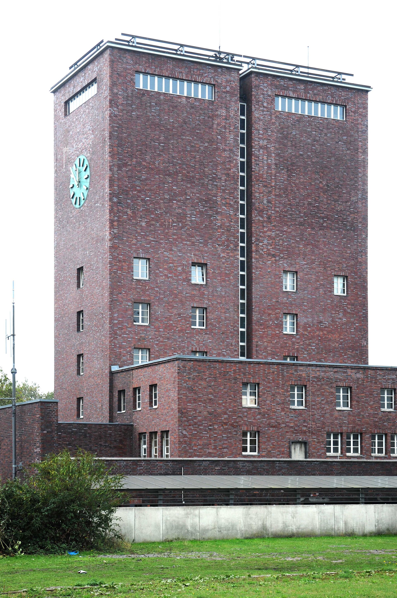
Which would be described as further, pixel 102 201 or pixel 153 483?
pixel 102 201

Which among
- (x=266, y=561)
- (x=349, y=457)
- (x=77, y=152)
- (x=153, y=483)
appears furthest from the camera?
(x=77, y=152)

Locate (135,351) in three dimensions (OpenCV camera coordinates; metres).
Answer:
(-3.87, 3.24, 56.16)

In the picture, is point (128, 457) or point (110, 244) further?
point (110, 244)

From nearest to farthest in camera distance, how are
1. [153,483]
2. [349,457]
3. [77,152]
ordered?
[153,483]
[349,457]
[77,152]

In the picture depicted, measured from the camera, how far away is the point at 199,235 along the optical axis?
58.9 meters

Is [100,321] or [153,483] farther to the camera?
[100,321]

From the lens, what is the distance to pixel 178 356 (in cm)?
4738

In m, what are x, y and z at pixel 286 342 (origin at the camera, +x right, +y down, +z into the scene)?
(5.77, 2.86, 59.97)

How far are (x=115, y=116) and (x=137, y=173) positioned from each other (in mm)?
3772

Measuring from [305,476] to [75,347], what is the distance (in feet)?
70.7

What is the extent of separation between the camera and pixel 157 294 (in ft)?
187

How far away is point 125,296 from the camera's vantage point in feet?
184

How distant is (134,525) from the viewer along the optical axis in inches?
1278

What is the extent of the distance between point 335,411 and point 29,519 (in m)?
25.8

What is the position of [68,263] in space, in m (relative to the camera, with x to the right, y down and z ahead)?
(-8.84, -2.40, 61.69)

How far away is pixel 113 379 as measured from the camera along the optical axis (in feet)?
180

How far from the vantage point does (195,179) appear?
59.0m

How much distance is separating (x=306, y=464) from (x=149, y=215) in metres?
19.7

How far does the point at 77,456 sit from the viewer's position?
110 ft

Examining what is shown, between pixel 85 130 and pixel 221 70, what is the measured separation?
994cm

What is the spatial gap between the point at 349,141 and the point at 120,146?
56.2ft

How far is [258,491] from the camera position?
37.6 meters
